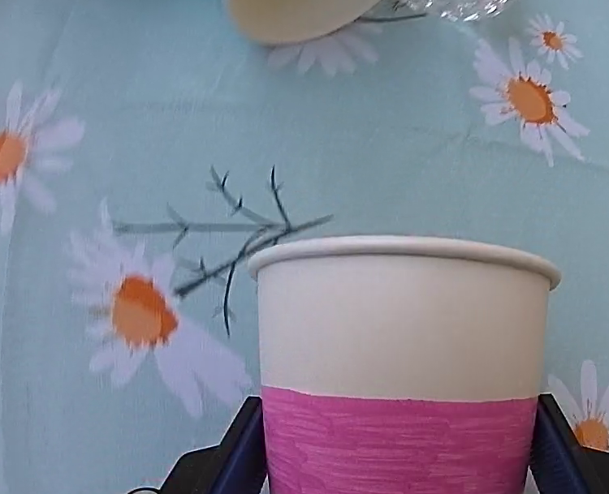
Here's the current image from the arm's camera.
How far into the scene is the point at (88,384), counting from the camera?

0.139 m

How far into the scene is the point at (373,379), counting from the camera?

0.083 m

How far into the scene is the point at (350,344), counting from the camera?

0.085 m

How far into the scene is the point at (173,117), counting from the camera?

0.169 m

How far into the scene is the point at (602,258), counting from the camera?

0.195 m

